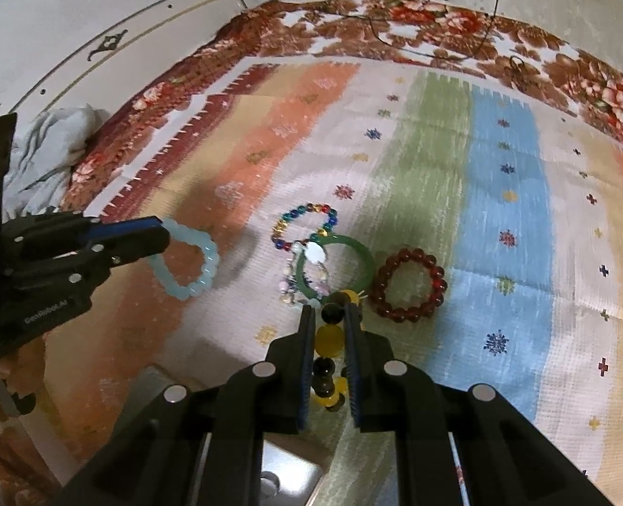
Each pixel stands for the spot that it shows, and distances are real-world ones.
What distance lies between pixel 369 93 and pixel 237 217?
12.05 inches

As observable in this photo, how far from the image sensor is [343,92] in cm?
43.5

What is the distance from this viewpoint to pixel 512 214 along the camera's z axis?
0.872 ft

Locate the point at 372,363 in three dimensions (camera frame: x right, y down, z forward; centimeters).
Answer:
(1.9, 3.5, 8.3)

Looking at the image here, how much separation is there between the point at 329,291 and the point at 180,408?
0.202 metres

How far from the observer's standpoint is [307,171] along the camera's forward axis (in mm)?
343

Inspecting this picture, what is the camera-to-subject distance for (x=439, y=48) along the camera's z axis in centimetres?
49.7

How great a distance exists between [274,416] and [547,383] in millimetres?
254

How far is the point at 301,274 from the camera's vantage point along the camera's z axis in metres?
0.268

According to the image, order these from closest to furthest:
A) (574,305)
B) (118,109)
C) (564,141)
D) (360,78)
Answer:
(574,305) < (564,141) < (360,78) < (118,109)

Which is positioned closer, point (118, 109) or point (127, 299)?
point (127, 299)

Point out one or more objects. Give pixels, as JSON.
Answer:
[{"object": "pale blue bead bracelet", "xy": [188, 261]}]

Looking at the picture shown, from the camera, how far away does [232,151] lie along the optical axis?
39.0cm

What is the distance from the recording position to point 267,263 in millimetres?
284

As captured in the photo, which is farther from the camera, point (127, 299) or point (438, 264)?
point (127, 299)

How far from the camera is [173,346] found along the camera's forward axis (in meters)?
0.245

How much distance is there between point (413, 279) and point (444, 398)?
0.639 ft

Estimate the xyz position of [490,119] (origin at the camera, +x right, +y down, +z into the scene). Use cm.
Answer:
(28.1, -21.1, 35.5)
